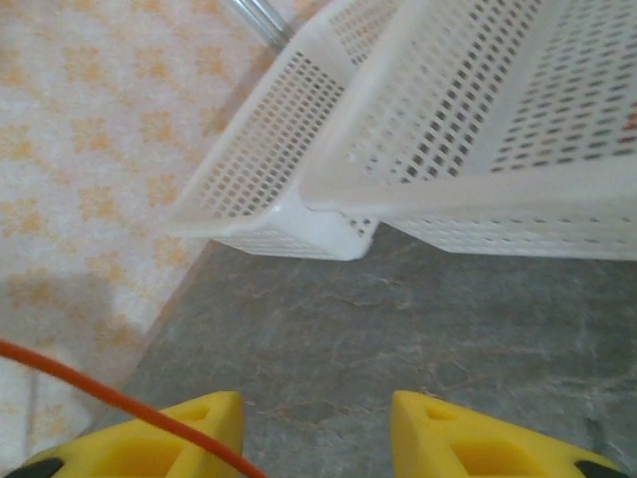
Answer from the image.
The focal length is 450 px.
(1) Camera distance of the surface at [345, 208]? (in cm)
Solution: 22.3 cm
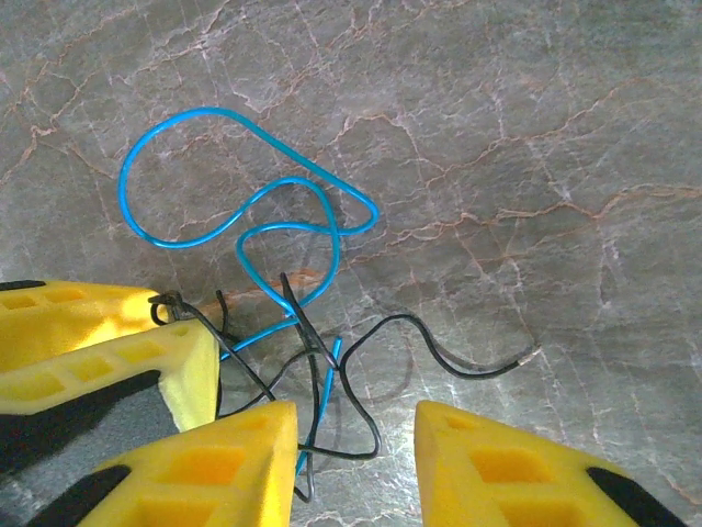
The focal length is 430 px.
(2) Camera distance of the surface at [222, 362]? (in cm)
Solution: 15.6 cm
